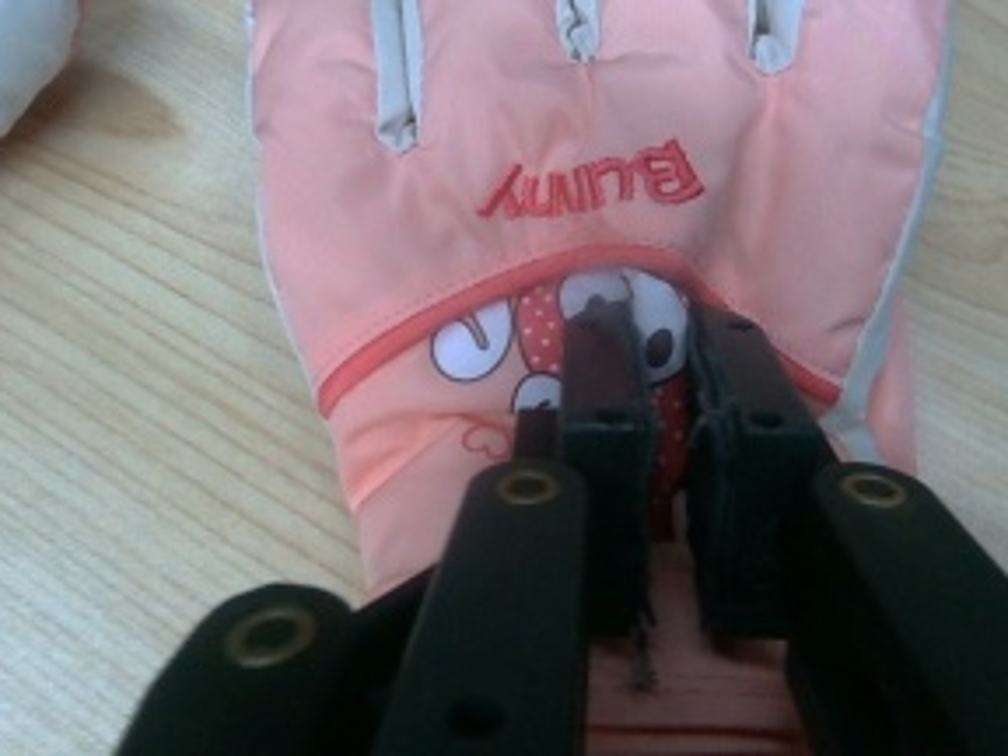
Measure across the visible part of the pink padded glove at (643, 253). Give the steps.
Actual span ~ 8.4 cm
Edges: (267, 253), (904, 253)
Apparent span = 904 - 267 = 637 px
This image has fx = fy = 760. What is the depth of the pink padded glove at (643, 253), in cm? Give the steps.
Distance = focal length * actual span / apparent span = 760 * 8.4 / 637 = 10.0 cm
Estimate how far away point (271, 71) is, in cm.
10.0
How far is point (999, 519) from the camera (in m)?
0.131
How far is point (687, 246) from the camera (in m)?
0.097
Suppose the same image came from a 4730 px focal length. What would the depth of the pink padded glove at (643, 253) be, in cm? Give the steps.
Distance = focal length * actual span / apparent span = 4730 * 8.4 / 637 = 62.4 cm
